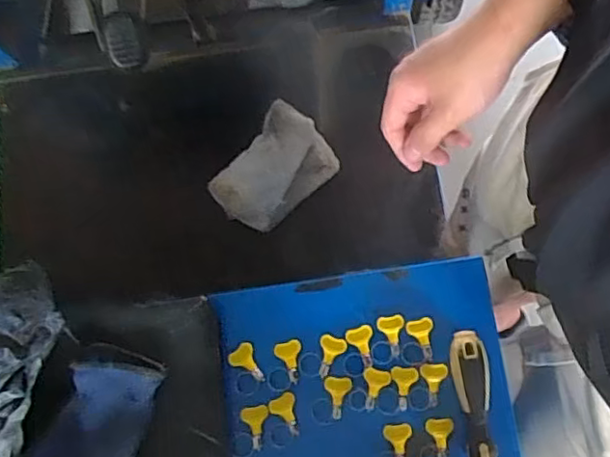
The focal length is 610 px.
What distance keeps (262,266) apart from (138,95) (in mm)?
340

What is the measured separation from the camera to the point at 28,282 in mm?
542

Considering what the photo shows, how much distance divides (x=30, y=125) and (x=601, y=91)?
2.917ft

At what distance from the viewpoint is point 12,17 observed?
105.0 centimetres

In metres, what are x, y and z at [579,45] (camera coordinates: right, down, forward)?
(0.183, -0.122, 0.398)

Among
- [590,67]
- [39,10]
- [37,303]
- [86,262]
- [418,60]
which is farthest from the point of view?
[39,10]

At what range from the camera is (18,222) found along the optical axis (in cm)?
96.1

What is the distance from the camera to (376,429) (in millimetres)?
545

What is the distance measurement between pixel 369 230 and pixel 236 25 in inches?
17.23

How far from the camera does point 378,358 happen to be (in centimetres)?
55.8

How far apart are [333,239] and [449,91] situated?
1.813 ft

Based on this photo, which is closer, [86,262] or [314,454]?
[314,454]

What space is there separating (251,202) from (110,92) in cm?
30.9

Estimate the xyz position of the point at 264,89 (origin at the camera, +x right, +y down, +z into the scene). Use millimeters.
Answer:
(-65, -227, 1007)

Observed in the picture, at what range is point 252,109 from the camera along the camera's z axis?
1000 millimetres

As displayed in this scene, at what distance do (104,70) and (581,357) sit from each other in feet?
2.744

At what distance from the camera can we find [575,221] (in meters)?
0.359

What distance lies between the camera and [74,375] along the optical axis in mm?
523

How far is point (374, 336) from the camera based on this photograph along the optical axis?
1.845 ft

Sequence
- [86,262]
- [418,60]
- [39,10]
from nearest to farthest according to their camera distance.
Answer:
1. [418,60]
2. [86,262]
3. [39,10]

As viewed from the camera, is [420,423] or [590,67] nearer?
[590,67]

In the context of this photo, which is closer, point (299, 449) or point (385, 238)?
point (299, 449)

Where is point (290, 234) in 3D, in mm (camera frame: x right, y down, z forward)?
(-23, 10, 986)
